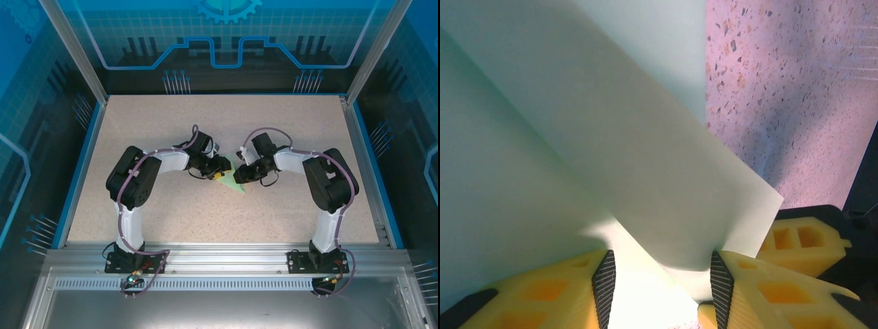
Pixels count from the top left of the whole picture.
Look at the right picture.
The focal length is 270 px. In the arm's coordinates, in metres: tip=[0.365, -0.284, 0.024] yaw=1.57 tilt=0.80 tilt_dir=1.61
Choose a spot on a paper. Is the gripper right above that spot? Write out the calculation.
Paper: at (645, 151)
Going straight down, the gripper lands at: (662, 262)
Error right in the image ~ -0.005 m
Error up in the image ~ 0.044 m
Image right, in the arm's axes = (cos(yaw), sin(yaw)) = (cos(1.57), sin(1.57)) = (0.001, 1.000)
Image up, in the arm's axes = (-sin(yaw), cos(yaw)) = (-1.000, 0.001)
Move = error right * image right + error up * image up = -0.005 * (0.001, 1.000) + 0.044 * (-1.000, 0.001) = (-0.044, -0.005) m
Goal = tip + move = (0.365, -0.284) + (-0.044, -0.005) = (0.321, -0.289) m
Distance to move = sqrt((-0.044)**2 + (-0.005)**2) = 0.044 m
Lined up (within 0.02 m)? 0.044 >= 0.02, so no
